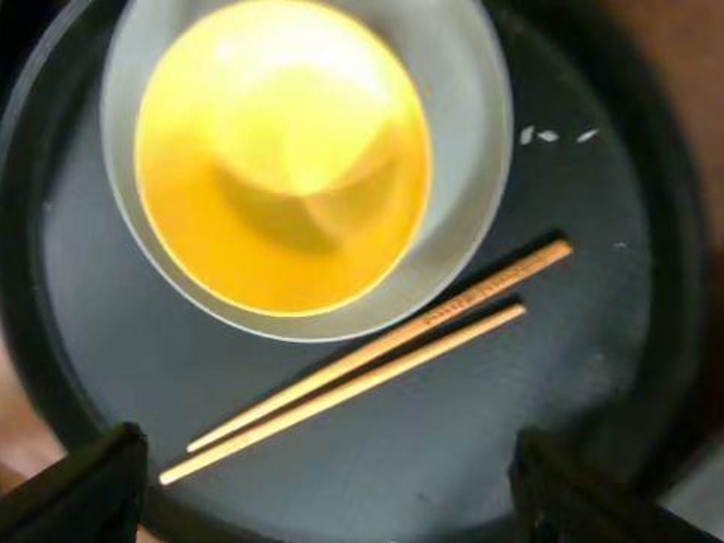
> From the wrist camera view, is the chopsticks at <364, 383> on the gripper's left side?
no
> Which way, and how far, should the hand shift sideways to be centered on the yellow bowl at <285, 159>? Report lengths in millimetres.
left by 20 mm
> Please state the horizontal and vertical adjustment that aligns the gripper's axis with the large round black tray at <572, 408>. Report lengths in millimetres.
right by 120 mm; down by 90 mm
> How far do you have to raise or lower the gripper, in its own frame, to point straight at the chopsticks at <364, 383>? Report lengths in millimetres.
down by 91 mm
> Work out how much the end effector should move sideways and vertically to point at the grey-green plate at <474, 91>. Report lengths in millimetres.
right by 59 mm; up by 55 mm
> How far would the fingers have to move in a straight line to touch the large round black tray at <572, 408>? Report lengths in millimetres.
approx. 191 mm
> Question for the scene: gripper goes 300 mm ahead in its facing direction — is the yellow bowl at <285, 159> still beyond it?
no
